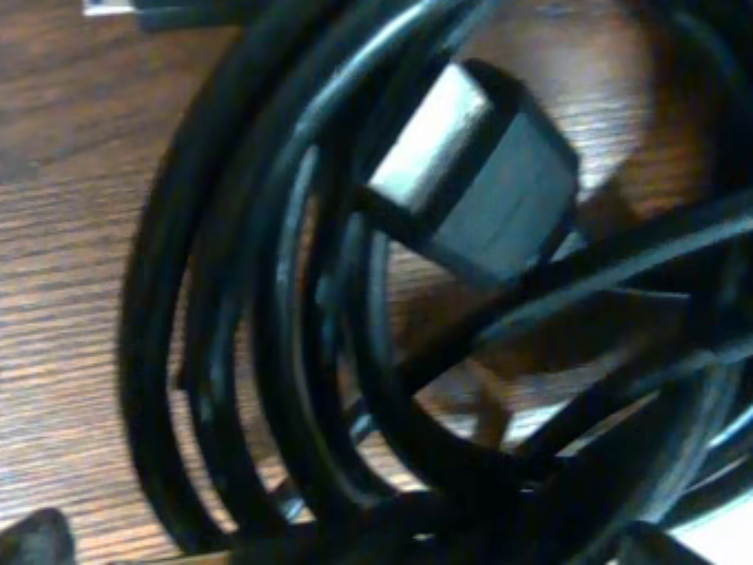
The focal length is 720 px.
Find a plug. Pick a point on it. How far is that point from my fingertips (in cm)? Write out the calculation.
Where the fingertips would meet: pixel (350, 555), depth ≈ 9.5 cm
Plug: pixel (472, 187), depth ≈ 7.5 cm
Forward = object depth - fingertip depth = 7.5 - 9.5 = -2.0 cm
Right of the fingertips ≈ 1.3 cm
Down from the fingertips ≈ -4.6 cm
Total distance = √(forward² + right² + down²) = √((-2.0)² + 1.3² + (-4.6)²) = 5.2 cm
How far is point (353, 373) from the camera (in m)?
0.099
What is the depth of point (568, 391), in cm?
13.3
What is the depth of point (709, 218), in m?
0.084
